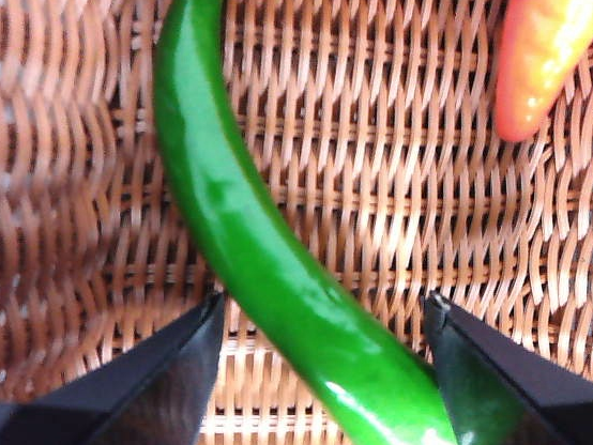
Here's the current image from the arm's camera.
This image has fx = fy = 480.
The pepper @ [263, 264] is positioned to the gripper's left.
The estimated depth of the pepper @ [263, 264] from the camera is 12cm.
